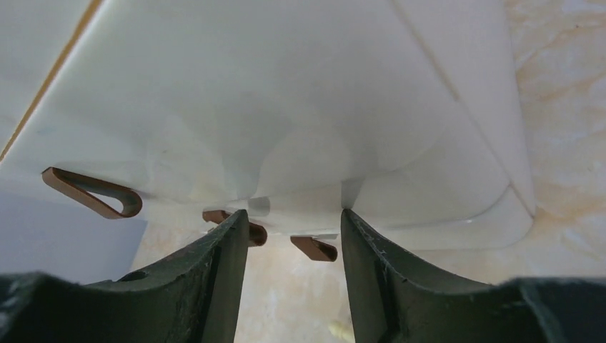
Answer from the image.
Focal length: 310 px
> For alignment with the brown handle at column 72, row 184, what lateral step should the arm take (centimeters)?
9.5 left
